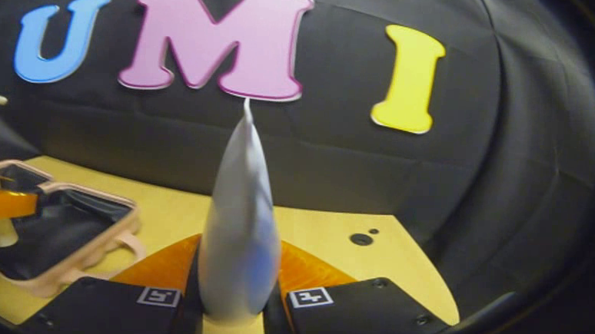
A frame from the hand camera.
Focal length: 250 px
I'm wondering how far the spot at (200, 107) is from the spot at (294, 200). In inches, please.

12 in

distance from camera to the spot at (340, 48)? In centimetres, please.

42 cm

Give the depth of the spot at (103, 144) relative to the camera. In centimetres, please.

43 cm

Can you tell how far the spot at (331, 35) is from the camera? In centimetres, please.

41 cm

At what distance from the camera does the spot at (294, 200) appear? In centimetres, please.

55 cm

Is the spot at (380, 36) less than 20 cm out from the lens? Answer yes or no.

no

